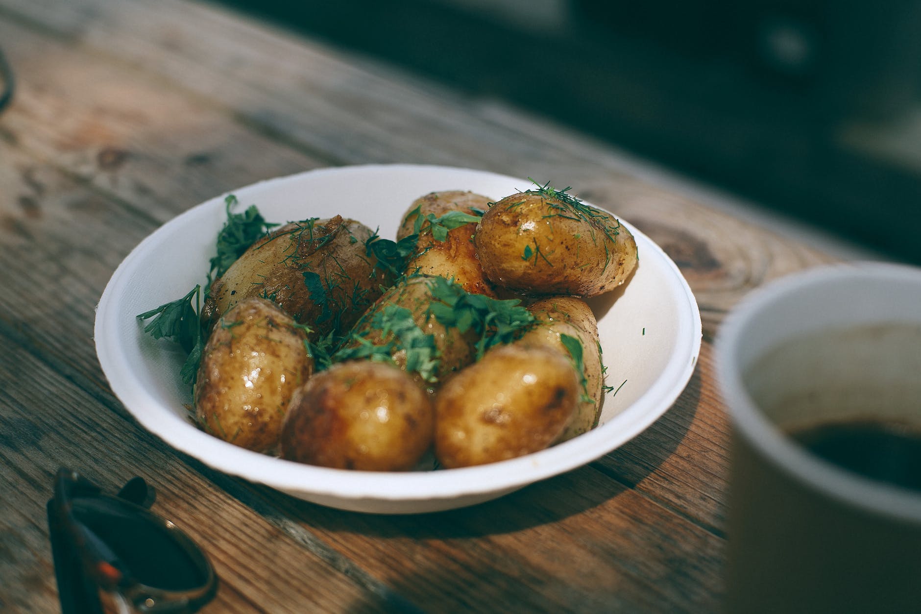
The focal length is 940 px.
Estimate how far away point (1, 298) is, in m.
0.35
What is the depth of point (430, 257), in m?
0.29
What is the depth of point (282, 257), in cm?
29.9
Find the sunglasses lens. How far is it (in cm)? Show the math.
Location: (141, 544)
Edge pixels: (75, 498), (202, 585)
Apparent size = sqrt((202 - 75)^2 + (585 - 498)^2) = 154 px
True size: about 3.9 cm
Depth = focal length * true size / apparent size = 940 * 3.9 / 154 = 23.8 cm
